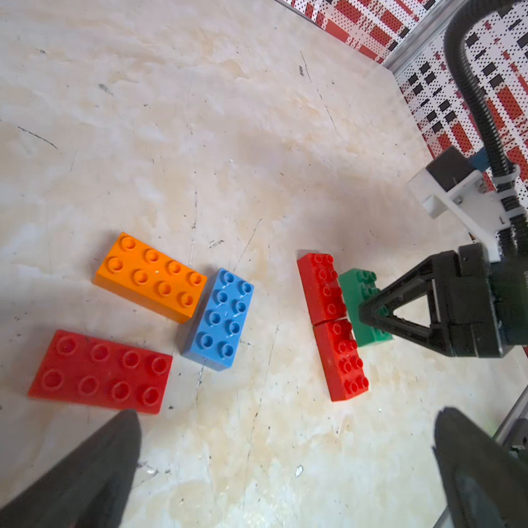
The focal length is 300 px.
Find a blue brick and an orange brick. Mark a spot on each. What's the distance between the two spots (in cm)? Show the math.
Blue brick: pixel (219, 318), depth ≈ 21.2 cm
Orange brick: pixel (150, 276), depth ≈ 19.8 cm
Gap across the image ≈ 5.1 cm
Depth gap = 21.2 - 19.8 = 1.4 cm
Distance = √(gap across the image² + depth gap²) = √(5.1² + 1.4²) = 5.3 cm
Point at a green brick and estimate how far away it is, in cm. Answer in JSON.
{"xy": [354, 293], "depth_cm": 28.5}
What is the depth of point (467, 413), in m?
0.379
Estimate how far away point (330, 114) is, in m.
0.479
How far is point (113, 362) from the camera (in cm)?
17.0
